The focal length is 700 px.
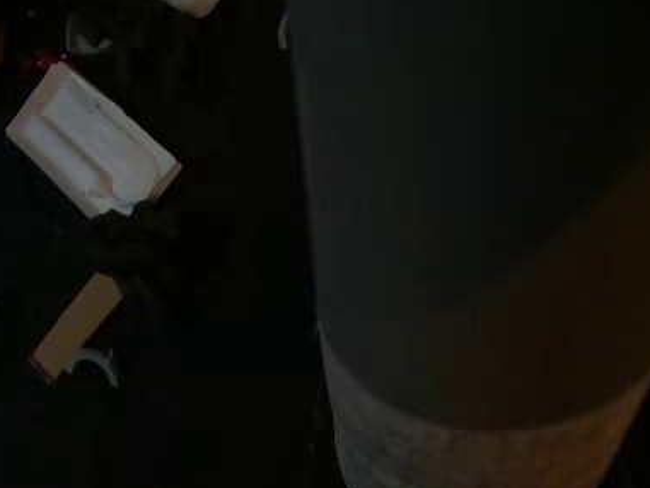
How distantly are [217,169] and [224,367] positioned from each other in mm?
185

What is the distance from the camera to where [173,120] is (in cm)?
69.3

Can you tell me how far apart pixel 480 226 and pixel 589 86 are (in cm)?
1.8

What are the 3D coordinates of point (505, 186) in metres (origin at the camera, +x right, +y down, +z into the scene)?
(0.019, -0.006, 0.071)

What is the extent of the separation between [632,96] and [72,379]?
697 mm

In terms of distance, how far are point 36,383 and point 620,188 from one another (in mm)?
718

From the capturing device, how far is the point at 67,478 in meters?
0.674

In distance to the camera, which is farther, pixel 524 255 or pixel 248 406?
pixel 248 406

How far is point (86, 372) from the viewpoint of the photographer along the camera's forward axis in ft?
2.245

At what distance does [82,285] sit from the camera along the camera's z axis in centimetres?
70.2

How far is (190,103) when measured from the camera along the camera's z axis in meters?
0.690

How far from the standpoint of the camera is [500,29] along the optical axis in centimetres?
8.8

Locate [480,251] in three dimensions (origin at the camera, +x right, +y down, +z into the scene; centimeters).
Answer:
(1.7, 0.1, 7.3)

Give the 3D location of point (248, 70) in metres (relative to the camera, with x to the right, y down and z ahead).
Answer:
(-0.071, -0.162, 0.676)

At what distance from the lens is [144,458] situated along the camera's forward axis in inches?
25.68

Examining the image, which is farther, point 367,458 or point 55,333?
point 55,333

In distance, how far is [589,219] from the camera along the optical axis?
6.8 centimetres

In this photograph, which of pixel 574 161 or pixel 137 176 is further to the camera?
pixel 137 176

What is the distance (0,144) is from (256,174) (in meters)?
0.284

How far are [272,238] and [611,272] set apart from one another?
579 mm

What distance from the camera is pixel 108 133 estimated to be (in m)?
0.710
